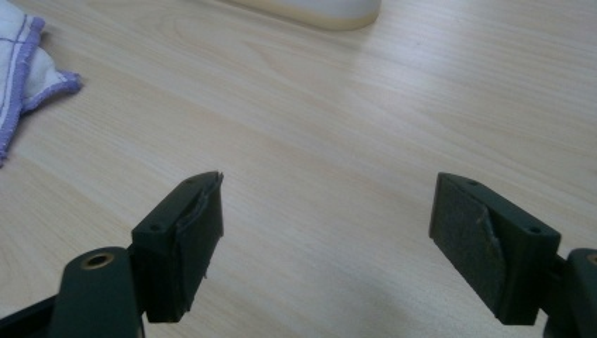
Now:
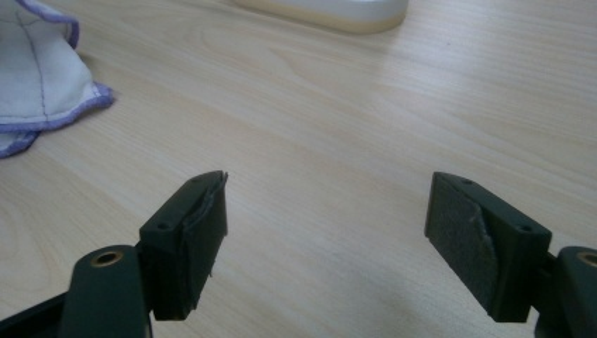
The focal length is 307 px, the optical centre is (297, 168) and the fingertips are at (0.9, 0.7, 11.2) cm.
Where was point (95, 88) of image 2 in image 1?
[59, 73]
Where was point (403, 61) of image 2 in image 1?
[375, 58]
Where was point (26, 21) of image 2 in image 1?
out of view
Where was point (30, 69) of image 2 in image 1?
out of view
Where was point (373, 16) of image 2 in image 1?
[348, 13]
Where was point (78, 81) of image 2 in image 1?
[39, 67]
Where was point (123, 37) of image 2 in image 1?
[90, 24]
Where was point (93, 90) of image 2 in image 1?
[58, 76]
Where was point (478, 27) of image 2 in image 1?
[445, 29]
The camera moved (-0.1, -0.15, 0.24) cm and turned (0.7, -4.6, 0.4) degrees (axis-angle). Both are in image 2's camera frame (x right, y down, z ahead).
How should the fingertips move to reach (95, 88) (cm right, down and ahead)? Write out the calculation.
Match in image 1: (59, 73)
Lens distortion: small
Without the rotation = (59, 73) rotated by (-0.7, 4.6, -0.4) degrees = (96, 84)
Disparity in y = 84 − 88 = -4 px, too small to triangulate
Depth ≈ 21.0 cm
Right of the camera ≈ -14.0 cm
Down from the camera ≈ -5.6 cm
From the fingertips = (right, down, depth) − fingertips = (-14.0, -5.6, 21.0) − (0.9, 0.7, 11.2) = (-14.9, -6.3, 9.8) cm
Between the fingers? no
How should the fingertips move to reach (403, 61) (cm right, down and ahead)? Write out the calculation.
Match in image 1: (375, 58)
Lens distortion: small
Without the rotation = (375, 58) rotated by (-0.7, 4.6, -0.4) degrees = (401, 59)
Disparity in x = 401 − 403 = -2 px, too small to triangulate
Depth ≈ 20.9 cm
Right of the camera = (x − centre x) × depth ÷ focal length = (403 − 297) × 20.9 ÷ 307 = 7.2 cm
Down from the camera = (y − centre y) × depth ÷ focal length = (61 − 168) × 20.9 ÷ 307 = -7.3 cm
From the fingertips = (right, down, depth) − fingertips = (7.2, -7.3, 20.9) − (0.9, 0.7, 11.2) = (6.3, -8.0, 9.7) cm
Between the fingers? no
